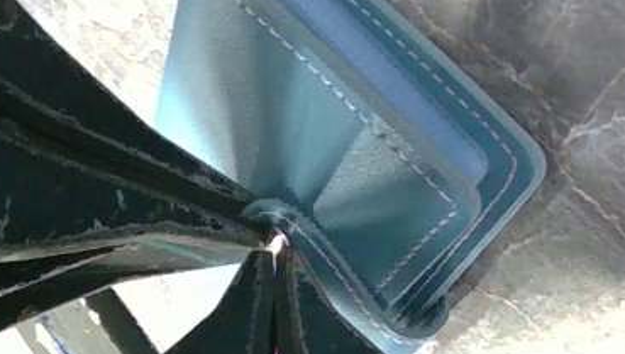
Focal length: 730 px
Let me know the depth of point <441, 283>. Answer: About 0.136 m.
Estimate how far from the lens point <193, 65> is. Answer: About 0.149 m.
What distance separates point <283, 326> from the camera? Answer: About 0.101 m.
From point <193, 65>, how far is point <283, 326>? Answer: About 0.068 m.
